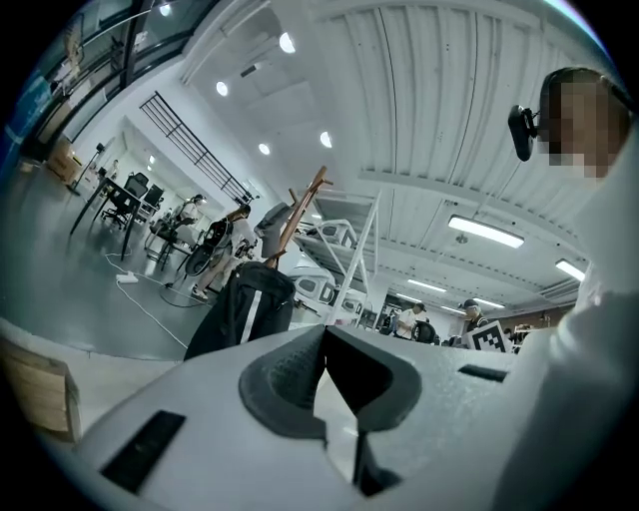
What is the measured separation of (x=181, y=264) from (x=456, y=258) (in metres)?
5.697

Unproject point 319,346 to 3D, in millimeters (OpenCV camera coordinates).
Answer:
(-2, 65, 94)

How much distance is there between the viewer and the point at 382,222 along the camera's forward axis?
2.922 metres

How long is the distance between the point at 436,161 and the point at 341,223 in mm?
1486

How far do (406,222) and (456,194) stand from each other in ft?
3.878

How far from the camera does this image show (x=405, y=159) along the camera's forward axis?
1534 millimetres

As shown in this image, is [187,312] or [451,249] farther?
[451,249]

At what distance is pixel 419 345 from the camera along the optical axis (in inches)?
2.56

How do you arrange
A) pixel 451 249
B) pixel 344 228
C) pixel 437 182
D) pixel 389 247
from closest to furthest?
pixel 344 228 < pixel 437 182 < pixel 451 249 < pixel 389 247

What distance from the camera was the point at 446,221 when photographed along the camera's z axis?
6.681 ft

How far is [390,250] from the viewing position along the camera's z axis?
135.40 inches

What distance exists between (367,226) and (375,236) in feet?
1.693

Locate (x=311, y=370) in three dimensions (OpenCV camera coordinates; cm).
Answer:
(-0.7, 7.7, 8.3)

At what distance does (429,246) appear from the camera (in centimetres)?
287.2

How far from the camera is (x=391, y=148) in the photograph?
1491mm

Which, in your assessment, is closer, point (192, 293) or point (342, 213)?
point (342, 213)

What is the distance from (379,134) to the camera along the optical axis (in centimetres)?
139.7

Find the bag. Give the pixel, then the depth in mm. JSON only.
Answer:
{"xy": [242, 304], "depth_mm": 472}
